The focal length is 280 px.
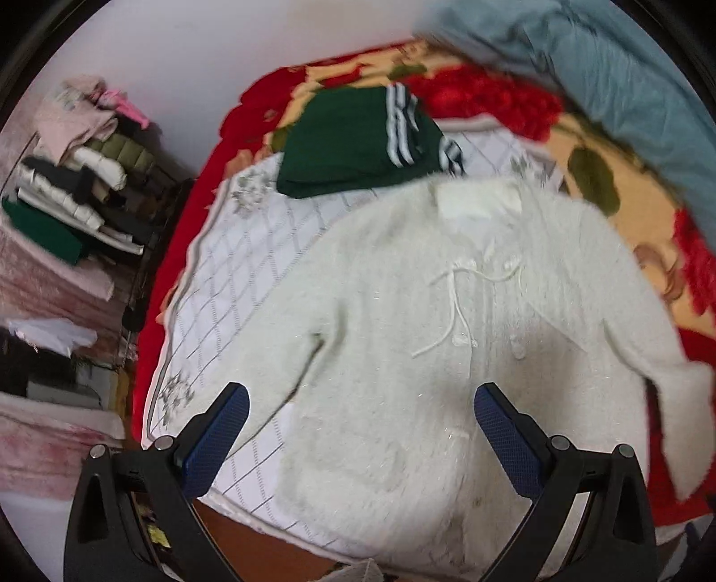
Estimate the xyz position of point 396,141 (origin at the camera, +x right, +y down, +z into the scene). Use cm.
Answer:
(6.4, -28.6, 42.6)

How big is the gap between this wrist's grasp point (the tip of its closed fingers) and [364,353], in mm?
245

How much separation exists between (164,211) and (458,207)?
2.003 m

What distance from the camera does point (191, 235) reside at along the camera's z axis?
2.046 ft

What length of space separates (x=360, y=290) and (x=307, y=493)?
0.310 meters

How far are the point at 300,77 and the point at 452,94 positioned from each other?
2.198 ft

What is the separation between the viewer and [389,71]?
24.76 inches

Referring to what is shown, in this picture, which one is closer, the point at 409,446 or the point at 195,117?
the point at 409,446

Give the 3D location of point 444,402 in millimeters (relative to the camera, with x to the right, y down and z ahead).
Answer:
(105, 126, 315)

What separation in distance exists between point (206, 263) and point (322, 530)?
23.24 inches

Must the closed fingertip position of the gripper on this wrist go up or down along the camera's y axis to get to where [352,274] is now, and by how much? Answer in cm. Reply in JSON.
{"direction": "up", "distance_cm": 7.7}

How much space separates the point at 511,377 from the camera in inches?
11.78

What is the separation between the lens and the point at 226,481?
0.361m

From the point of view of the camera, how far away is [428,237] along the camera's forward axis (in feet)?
1.333

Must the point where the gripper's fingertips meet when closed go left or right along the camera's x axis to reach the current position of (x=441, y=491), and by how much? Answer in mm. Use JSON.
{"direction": "right", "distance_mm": 99}

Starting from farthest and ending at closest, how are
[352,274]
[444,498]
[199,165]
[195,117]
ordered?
[199,165] → [195,117] → [352,274] → [444,498]

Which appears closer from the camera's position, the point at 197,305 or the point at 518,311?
the point at 518,311

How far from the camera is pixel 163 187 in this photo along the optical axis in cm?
151.4

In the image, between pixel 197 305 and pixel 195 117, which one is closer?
pixel 197 305

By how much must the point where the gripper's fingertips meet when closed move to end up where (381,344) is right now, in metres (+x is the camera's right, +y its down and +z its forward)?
(0.029, 0.024, 0.241)

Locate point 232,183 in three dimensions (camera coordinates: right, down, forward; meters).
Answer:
(-0.351, -0.323, 0.637)

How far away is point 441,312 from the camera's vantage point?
1.185 ft

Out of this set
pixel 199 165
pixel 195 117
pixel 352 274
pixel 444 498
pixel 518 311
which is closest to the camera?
pixel 444 498

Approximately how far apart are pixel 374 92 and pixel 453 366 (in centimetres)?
57.4

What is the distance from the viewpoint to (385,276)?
40.5cm

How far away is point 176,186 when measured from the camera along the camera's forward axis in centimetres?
152.8

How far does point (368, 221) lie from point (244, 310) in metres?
0.277
